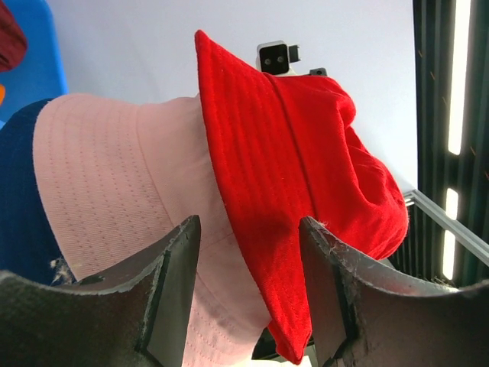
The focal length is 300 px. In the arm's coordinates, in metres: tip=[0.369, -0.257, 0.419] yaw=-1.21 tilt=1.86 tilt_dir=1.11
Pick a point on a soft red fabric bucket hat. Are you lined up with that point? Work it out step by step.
Soft red fabric bucket hat: at (306, 176)
Going straight down, the gripper lands at: (250, 222)
Offset right in the picture ≈ -0.008 m (measured parallel to the ground, though from here the point appears right of the landing spot)
Offset up in the picture ≈ 0.016 m
Picture right, in the arm's axes = (cos(yaw), sin(yaw)) = (cos(-1.21), sin(-1.21)) = (0.353, -0.936)
Picture up, in the arm's axes = (-sin(yaw), cos(yaw)) = (0.936, 0.353)
Move = offset right * picture right + offset up * picture up = -0.008 * (0.353, -0.936) + 0.016 * (0.936, 0.353) = (0.012, 0.013) m
Goal = tip + move = (0.369, -0.257) + (0.012, 0.013) = (0.381, -0.244) m
Length of the move = sqrt(0.012^2 + 0.013^2) = 0.018 m
Lined up (within 0.02 m)? 0.018 < 0.02, so yes
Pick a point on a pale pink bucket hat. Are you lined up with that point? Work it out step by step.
Pale pink bucket hat: at (115, 184)
Going straight down, the gripper lands at: (250, 222)
Offset right in the picture ≈ -0.044 m
Offset up in the picture ≈ 0.002 m
Picture right, in the arm's axes = (cos(yaw), sin(yaw)) = (cos(-1.21), sin(-1.21)) = (0.353, -0.936)
Picture up, in the arm's axes = (-sin(yaw), cos(yaw)) = (0.936, 0.353)
Move = offset right * picture right + offset up * picture up = -0.044 * (0.353, -0.936) + 0.002 * (0.936, 0.353) = (-0.014, 0.042) m
Goal = tip + move = (0.369, -0.257) + (-0.014, 0.042) = (0.355, -0.215) m
Length of the move = sqrt((-0.014)^2 + 0.042^2) = 0.044 m
Lined up (within 0.02 m)? 0.044 >= 0.02, so no
